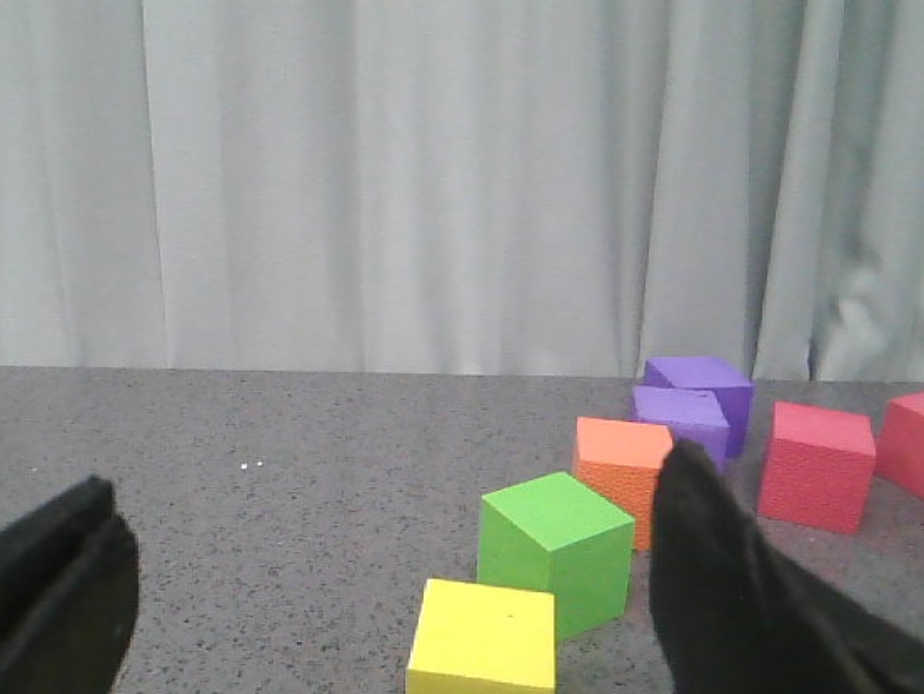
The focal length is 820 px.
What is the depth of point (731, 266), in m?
0.73
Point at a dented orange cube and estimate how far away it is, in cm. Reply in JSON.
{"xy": [619, 454], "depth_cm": 50.8}
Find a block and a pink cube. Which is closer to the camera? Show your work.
Block: at (482, 654), depth ≈ 34.2 cm
Pink cube: at (819, 451), depth ≈ 52.8 cm
Depths: 34.2 < 52.8
Closer: block
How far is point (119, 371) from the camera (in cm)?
77.0
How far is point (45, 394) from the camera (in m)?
0.72
